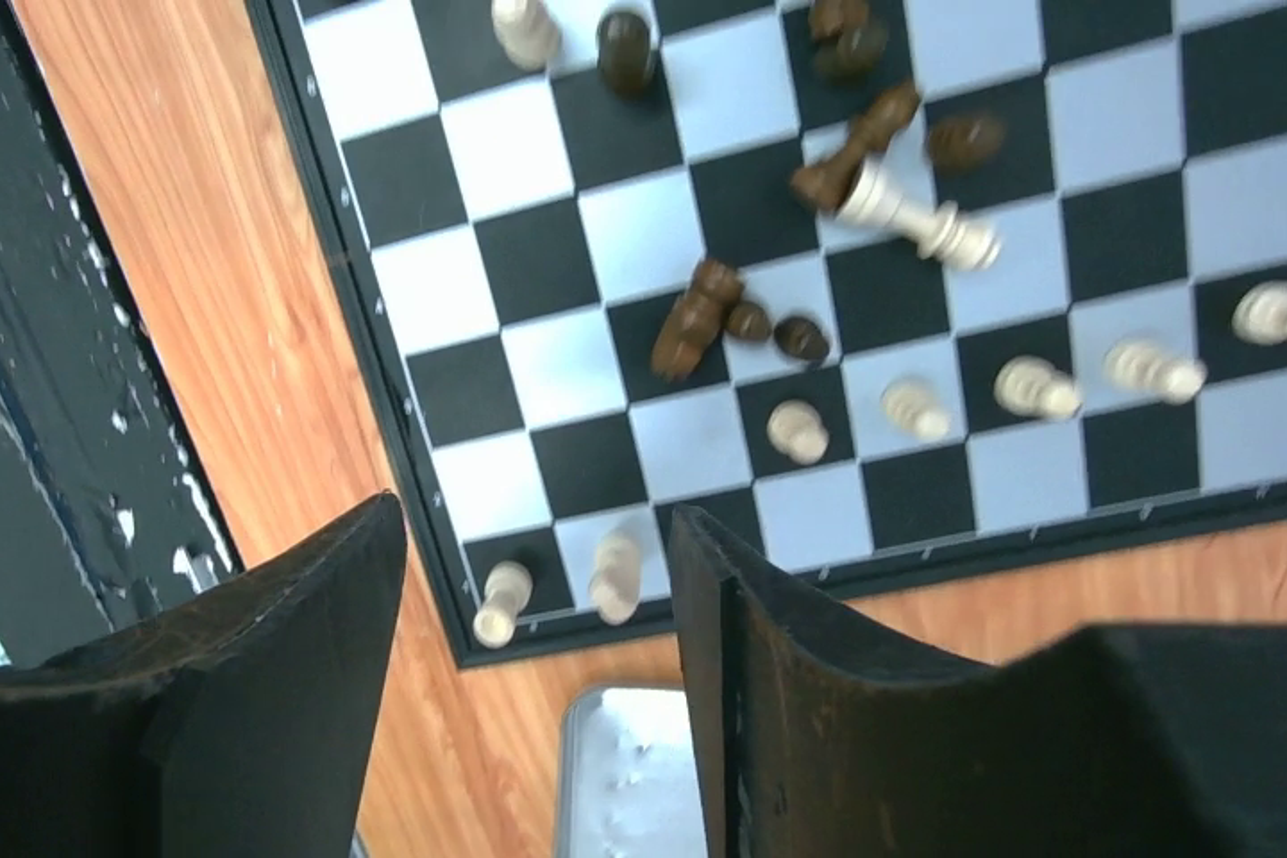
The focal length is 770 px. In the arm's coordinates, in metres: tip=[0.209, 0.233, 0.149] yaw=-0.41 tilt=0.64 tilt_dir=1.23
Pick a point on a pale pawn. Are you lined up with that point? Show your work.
Pale pawn: pixel (1280, 311)
Where the gripper would land if lowered vertically: (570, 397)
Error right in the picture ≈ 0.211 m
Error up in the picture ≈ 0.029 m
Picture right, in the arm's axes = (cos(yaw), sin(yaw)) = (cos(-0.41), sin(-0.41)) = (0.917, -0.399)
Picture up, in the arm's axes = (-sin(yaw), cos(yaw)) = (0.399, 0.917)
Move = error right * picture right + error up * picture up = 0.211 * (0.917, -0.399) + 0.029 * (0.399, 0.917) = (0.205, -0.058) m
Target = tip + move = (0.209, 0.233) + (0.205, -0.058) = (0.414, 0.175) m
Length of the move = sqrt(0.205^2 + (-0.058)^2) = 0.213 m
Lined up (within 0.02 m)? 0.213 >= 0.02, so no
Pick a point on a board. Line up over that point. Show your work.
Board: pixel (526, 206)
Where the gripper would land if lowered vertically: (570, 397)
Error right in the picture ≈ -0.014 m
Error up in the picture ≈ 0.064 m
Picture right, in the arm's axes = (cos(yaw), sin(yaw)) = (cos(-0.41), sin(-0.41)) = (0.917, -0.399)
Picture up, in the arm's axes = (-sin(yaw), cos(yaw)) = (0.399, 0.917)
Move = error right * picture right + error up * picture up = -0.014 * (0.917, -0.399) + 0.064 * (0.399, 0.917) = (0.013, 0.064) m
Target = tip + move = (0.209, 0.233) + (0.013, 0.064) = (0.222, 0.297) m
Length of the move = sqrt(0.013^2 + 0.064^2) = 0.065 m
Already lined up (within 0.02 m)? 0.065 >= 0.02, so no
